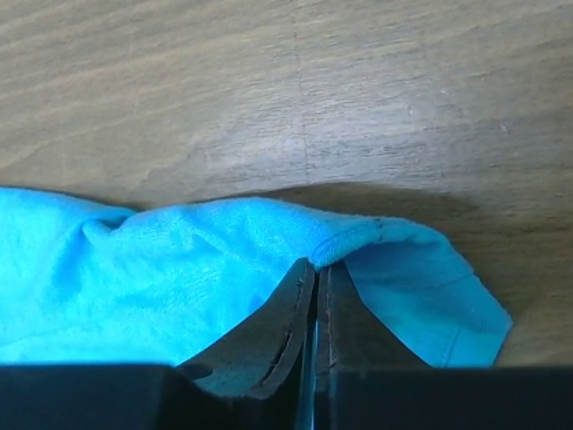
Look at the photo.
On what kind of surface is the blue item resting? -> It is resting on a brown surface with a wood grain.
Estimate, in the real 3D scene, the distance from the surface at (544,220) to the surface at (198,368). -> 11.0 centimeters
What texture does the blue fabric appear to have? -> Soft and slightly fuzzy
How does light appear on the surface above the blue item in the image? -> As a soft, pale sheen
What's the camera depth reading for the point @ (103,264)? -> 22.9 centimeters
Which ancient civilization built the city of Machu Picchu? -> Machu Picchu was built by the Inca civilization.
